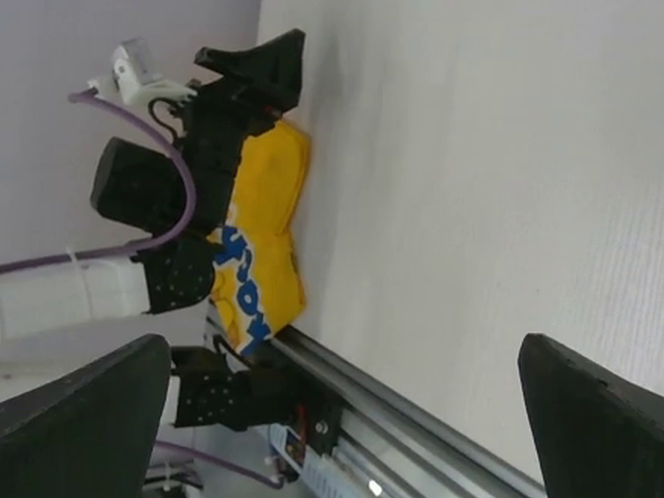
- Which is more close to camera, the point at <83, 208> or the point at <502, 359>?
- the point at <502, 359>
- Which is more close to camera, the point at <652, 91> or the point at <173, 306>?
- the point at <652, 91>
